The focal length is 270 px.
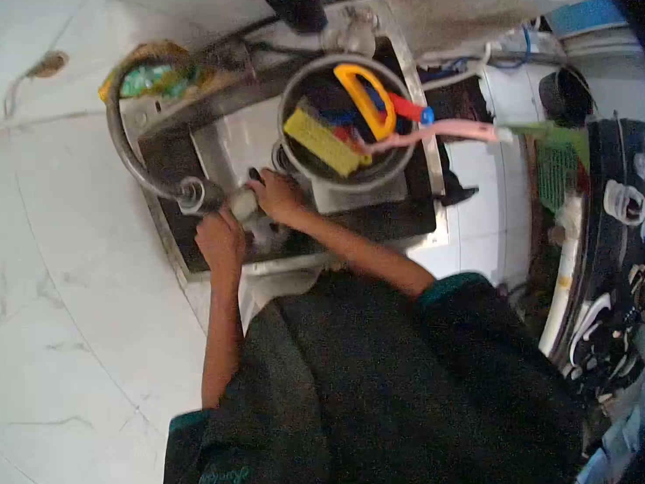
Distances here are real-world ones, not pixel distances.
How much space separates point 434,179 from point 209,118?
1.891 ft

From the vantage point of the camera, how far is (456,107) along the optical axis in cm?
93.2

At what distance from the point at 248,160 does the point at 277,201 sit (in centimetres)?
30.0

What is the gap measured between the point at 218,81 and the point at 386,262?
1.360 feet

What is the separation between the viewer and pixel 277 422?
0.278 m

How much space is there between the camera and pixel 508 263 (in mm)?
1163

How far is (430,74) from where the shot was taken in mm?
964

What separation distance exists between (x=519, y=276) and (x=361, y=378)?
1320mm

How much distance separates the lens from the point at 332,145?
0.380 meters

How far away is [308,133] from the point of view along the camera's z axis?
14.39 inches

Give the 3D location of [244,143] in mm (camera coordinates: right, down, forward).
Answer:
(-194, -255, 634)

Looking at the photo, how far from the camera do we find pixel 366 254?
35.1 centimetres

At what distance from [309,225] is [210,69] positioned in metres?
0.342

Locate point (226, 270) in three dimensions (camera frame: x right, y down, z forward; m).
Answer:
(-0.145, 0.043, 0.388)

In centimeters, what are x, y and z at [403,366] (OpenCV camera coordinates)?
(10.7, 15.4, 30.2)

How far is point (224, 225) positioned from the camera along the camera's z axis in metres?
0.394

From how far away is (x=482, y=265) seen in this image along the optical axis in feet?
4.126
